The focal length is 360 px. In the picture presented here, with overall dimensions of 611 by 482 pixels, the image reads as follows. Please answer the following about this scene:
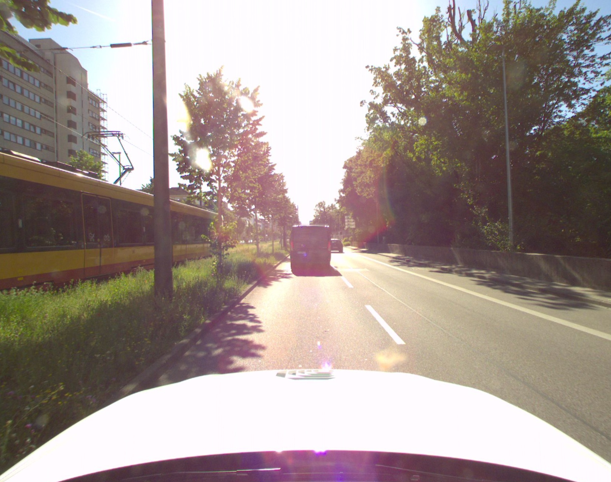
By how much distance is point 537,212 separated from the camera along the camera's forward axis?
17242 mm

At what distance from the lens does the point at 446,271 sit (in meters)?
15.6

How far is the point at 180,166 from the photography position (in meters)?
12.6

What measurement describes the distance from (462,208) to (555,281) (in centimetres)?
917

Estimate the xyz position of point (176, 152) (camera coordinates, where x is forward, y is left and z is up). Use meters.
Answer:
(12.30, 4.49, 3.05)

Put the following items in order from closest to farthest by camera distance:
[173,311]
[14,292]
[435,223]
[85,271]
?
[173,311]
[14,292]
[85,271]
[435,223]

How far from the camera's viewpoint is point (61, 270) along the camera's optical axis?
893cm

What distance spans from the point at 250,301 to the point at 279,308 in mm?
1092

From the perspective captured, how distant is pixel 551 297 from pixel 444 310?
3.48 meters

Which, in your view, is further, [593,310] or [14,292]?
[593,310]

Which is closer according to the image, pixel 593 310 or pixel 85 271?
pixel 593 310

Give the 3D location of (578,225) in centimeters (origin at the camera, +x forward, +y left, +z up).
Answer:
(1132, -860, 49)

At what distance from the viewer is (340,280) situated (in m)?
12.8

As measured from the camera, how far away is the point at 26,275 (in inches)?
308

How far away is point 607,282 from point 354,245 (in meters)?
47.6

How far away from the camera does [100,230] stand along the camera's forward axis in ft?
35.0

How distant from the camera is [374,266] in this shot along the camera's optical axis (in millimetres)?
19268

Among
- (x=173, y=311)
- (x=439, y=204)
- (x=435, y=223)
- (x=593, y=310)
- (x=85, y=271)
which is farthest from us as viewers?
(x=439, y=204)

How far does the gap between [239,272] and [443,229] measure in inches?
606

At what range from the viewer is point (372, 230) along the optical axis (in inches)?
2042

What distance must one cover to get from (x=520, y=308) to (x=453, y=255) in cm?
1107

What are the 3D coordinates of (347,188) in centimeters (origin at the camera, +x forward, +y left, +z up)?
(4719, -553, 692)
